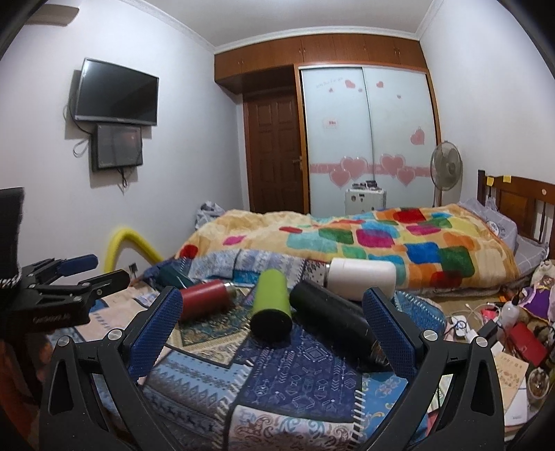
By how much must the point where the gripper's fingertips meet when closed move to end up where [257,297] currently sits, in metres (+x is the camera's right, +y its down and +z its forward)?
(-0.024, 0.077, 0.220)

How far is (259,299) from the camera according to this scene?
0.334 meters

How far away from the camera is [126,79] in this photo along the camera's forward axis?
3.100 feet

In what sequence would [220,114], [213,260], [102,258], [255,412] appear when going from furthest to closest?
[220,114]
[102,258]
[213,260]
[255,412]

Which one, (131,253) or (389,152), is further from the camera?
(389,152)

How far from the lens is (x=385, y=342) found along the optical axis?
0.078 m

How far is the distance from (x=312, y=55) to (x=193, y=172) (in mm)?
1847

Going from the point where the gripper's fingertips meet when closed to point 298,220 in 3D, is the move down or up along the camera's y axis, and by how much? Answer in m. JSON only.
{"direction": "up", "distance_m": 0.087}

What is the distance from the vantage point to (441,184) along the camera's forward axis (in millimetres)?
1374

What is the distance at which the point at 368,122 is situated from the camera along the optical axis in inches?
73.54

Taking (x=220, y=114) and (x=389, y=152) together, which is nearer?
(x=389, y=152)

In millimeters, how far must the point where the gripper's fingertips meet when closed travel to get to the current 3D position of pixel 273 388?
183

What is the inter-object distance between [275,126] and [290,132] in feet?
0.762

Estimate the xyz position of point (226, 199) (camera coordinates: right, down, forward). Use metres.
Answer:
(-0.573, -0.391, 2.662)

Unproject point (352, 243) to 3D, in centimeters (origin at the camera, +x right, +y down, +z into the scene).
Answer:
(31.5, 5.0, 79.8)

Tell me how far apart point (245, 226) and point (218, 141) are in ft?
6.004

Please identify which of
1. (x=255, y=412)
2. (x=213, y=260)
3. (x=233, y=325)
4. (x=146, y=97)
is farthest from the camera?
(x=146, y=97)

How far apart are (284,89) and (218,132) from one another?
1.143 m

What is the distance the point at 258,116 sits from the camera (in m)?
2.778

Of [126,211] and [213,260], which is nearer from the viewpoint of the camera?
[213,260]

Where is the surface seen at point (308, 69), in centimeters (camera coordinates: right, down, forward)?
(40.9, -179.3, 187.9)

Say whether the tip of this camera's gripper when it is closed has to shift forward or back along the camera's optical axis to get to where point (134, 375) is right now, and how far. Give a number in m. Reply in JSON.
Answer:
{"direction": "back", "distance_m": 0.075}

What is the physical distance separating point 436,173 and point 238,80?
8.071 feet

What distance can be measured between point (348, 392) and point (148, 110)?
71.24 inches

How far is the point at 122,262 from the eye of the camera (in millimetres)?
1210

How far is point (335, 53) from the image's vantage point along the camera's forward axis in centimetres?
168.6

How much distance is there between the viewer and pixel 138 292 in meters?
0.617
